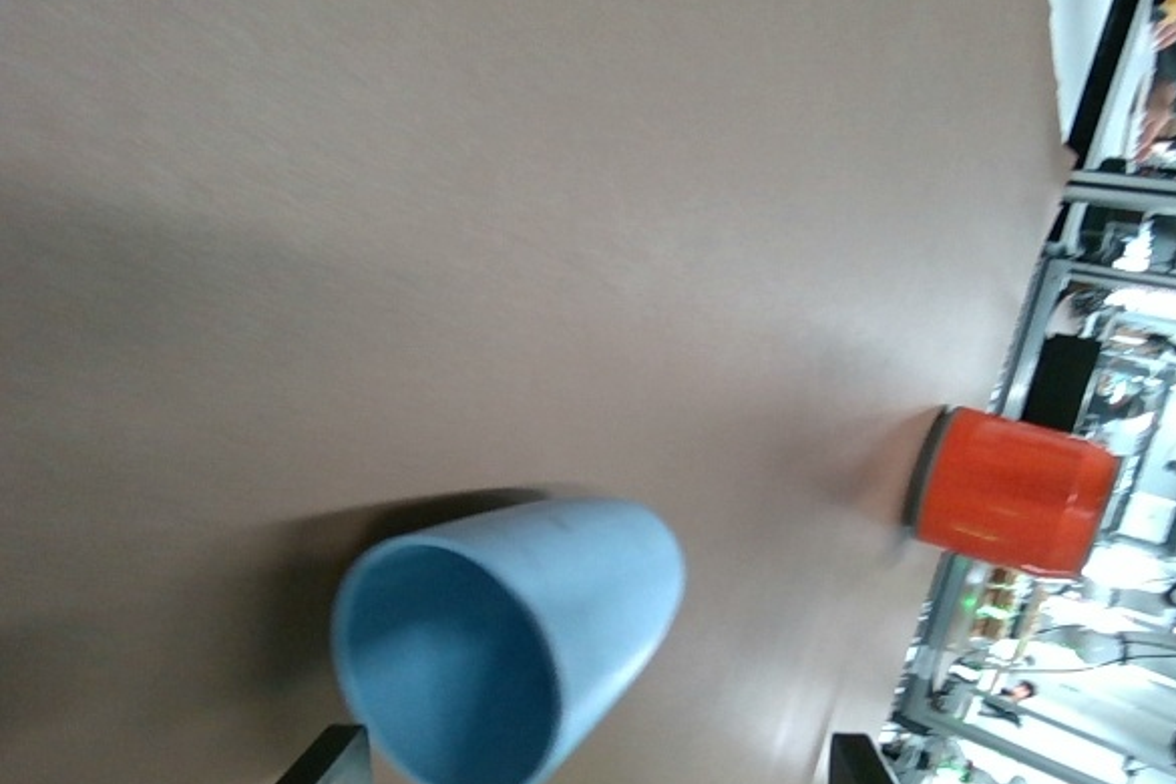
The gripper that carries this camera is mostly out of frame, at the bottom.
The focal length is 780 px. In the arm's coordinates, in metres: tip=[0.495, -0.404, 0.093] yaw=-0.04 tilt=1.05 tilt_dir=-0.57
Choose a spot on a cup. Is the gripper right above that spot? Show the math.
Cup: at (505, 644)
Where the gripper would land: (298, 607)
Offset right in the image ≈ 0.052 m
Offset up in the image ≈ -0.044 m
Image right, in the arm's axes = (cos(yaw), sin(yaw)) = (cos(-0.04), sin(-0.04)) = (0.999, -0.040)
Image up, in the arm's axes = (-sin(yaw), cos(yaw)) = (0.040, 0.999)
Move = offset right · image right + offset up · image up = 0.052 · (0.999, -0.040) + (-0.044) · (0.040, 0.999) = (0.050, -0.046) m
New position = tip + move = (0.495, -0.404) + (0.050, -0.046) = (0.545, -0.450) m
Distance to move = √(0.050² + (-0.046)²) = 0.068 m
Lined up (within 0.02 m)? 0.068 ≥ 0.02, so no
